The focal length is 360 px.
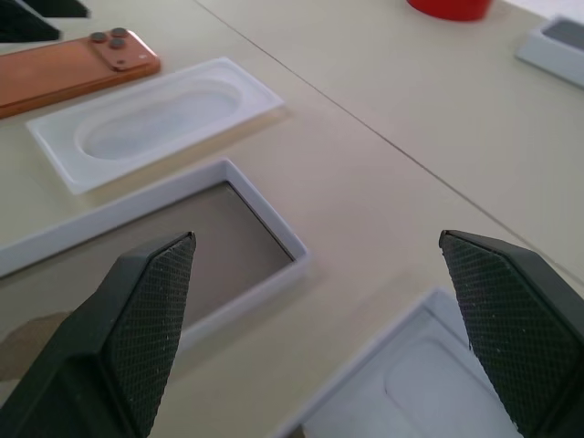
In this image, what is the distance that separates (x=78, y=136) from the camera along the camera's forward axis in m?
0.28

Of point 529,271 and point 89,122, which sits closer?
point 529,271

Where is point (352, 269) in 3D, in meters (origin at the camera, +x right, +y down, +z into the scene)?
(0.039, 0.031, 0.218)

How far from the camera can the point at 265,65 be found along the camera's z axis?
368 mm

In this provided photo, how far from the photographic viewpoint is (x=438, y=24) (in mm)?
472

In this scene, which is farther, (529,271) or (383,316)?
(383,316)

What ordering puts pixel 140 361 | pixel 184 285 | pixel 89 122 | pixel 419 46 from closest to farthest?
pixel 140 361
pixel 184 285
pixel 89 122
pixel 419 46

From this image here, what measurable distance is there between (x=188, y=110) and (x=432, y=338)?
0.26 metres

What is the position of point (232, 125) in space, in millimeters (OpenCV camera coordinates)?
(-46, -77, 298)

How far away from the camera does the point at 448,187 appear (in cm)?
27.0

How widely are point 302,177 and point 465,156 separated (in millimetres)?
141

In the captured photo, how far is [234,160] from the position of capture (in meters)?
0.27

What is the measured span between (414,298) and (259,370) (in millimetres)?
97

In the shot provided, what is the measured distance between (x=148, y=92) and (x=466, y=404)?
32.8cm

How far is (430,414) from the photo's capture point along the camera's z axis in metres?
0.17

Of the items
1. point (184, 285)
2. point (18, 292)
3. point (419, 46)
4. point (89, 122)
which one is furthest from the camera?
point (419, 46)

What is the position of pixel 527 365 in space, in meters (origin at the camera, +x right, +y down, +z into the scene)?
(0.045, 0.027, 0.066)

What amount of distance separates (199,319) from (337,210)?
0.376ft

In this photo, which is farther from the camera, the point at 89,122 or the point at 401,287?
the point at 89,122

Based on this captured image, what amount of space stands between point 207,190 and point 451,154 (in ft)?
0.65

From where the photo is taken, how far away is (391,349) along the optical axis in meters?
0.18

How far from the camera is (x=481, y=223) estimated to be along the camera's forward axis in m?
0.25

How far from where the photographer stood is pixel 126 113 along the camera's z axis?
303 millimetres
